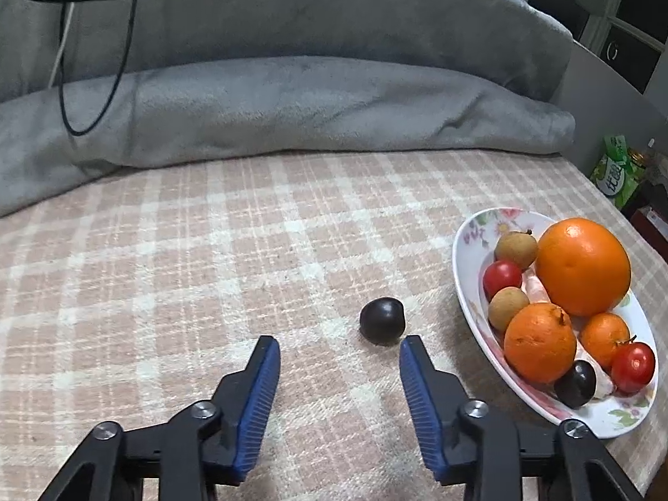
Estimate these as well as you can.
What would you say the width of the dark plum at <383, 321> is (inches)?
0.9 in
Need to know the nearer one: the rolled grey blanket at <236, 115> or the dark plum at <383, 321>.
the dark plum
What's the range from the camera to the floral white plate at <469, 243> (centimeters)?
20.3 cm
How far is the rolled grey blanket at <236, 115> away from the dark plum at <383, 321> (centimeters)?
18.2 cm
